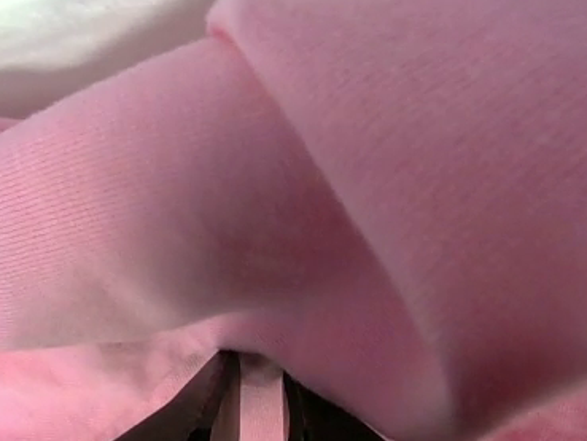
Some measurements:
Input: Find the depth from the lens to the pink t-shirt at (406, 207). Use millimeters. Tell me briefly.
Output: Approximately 97 millimeters.
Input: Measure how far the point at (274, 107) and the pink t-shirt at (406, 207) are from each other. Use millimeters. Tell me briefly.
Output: Best guess: 27 millimeters.
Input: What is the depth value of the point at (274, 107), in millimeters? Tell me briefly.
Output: Estimated at 104 millimeters.
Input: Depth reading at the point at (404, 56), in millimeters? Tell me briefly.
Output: The camera is 92 millimeters from the point at (404, 56).
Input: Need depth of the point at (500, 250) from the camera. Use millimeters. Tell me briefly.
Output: It's 95 millimeters away.
